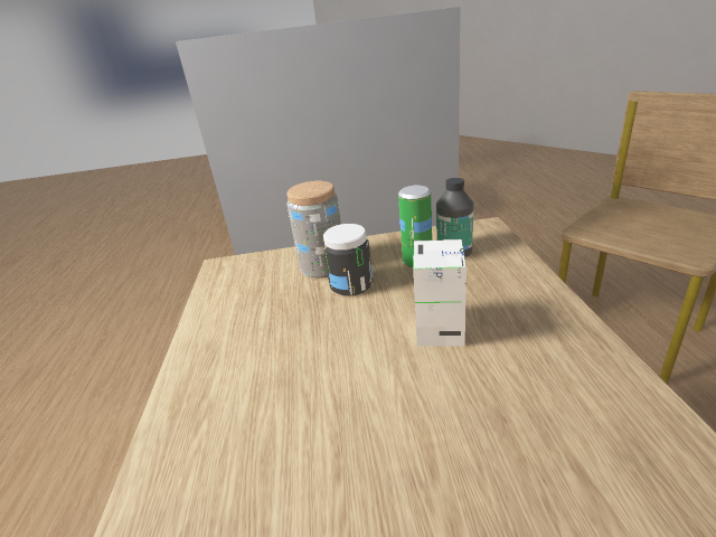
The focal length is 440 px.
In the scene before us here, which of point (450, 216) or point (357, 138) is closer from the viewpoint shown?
point (450, 216)

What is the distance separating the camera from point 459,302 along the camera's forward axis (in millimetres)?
544

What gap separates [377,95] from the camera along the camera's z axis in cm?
104.7

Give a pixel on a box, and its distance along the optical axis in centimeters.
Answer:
(440, 292), 54.0 centimeters

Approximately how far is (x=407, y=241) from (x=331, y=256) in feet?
0.466

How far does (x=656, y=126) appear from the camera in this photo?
1.526m

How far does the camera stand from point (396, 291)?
0.708 metres

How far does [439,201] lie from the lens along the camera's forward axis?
75.4 cm

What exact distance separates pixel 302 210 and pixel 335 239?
81 millimetres

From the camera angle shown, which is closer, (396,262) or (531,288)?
(531,288)

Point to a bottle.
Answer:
(455, 215)

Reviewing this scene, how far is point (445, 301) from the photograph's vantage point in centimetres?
54.6

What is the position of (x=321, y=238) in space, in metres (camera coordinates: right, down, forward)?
(-0.060, -0.049, 0.727)

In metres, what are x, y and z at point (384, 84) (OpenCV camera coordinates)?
(0.062, -0.433, 1.036)

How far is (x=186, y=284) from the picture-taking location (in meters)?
2.422

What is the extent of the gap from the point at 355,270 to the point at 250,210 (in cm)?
56.7

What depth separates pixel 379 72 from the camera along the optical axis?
3.354 feet

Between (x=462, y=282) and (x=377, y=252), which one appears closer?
(x=462, y=282)

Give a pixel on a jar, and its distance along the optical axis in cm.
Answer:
(312, 223), 71.1 cm

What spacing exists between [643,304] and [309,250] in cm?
171.9
